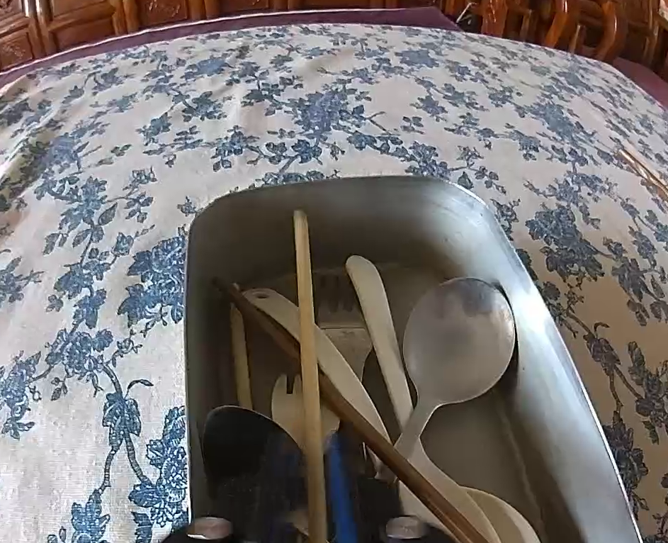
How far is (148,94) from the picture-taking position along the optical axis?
0.376 m

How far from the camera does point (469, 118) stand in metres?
0.351

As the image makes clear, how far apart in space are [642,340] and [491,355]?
0.409 ft

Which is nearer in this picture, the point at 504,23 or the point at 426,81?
the point at 426,81

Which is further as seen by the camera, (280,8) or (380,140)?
(280,8)

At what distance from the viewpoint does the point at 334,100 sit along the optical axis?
0.358 meters

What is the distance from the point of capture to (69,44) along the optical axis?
0.963m

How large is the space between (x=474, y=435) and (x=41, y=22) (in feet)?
4.622

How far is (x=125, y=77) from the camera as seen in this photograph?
41.5cm

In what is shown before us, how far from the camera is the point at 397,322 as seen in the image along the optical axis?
19.5 cm

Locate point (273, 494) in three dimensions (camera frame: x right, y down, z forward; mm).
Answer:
(-12, 44, 78)

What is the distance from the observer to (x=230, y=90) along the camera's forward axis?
372mm

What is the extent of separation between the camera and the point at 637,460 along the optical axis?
0.501ft

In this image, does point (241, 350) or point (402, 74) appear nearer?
point (241, 350)

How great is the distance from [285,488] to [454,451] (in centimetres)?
9.9

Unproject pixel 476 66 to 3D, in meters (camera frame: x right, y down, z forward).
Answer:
(0.169, -0.247, 0.458)

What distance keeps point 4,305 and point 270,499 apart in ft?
0.711
